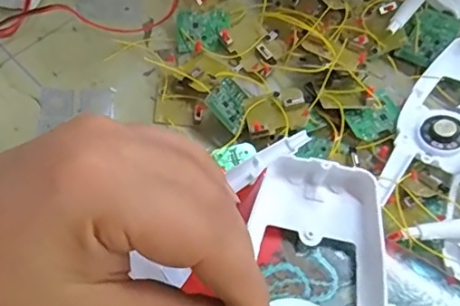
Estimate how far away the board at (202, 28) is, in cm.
40.3
